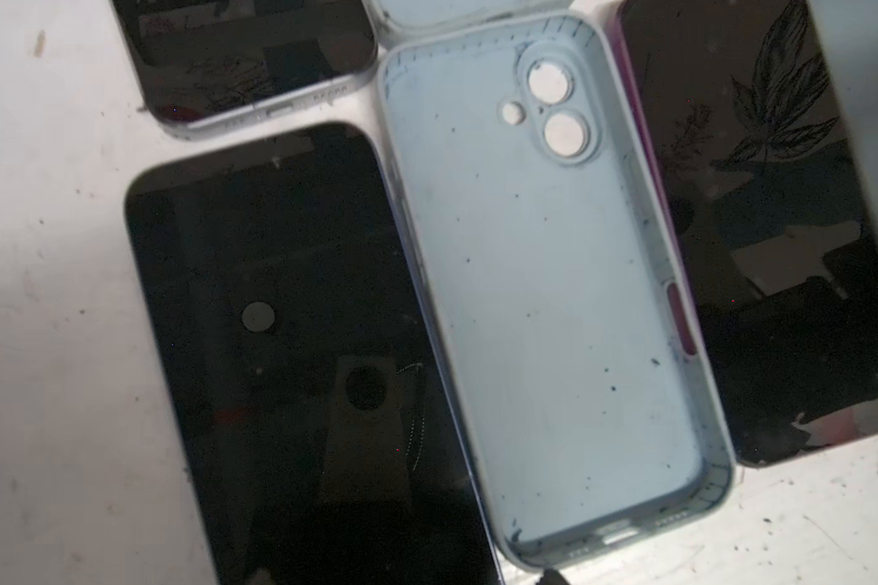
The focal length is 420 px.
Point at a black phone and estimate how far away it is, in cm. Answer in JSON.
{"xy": [331, 477], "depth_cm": 11.3}
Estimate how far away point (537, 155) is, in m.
0.136
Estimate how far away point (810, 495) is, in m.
0.134
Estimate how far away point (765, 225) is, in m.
0.135
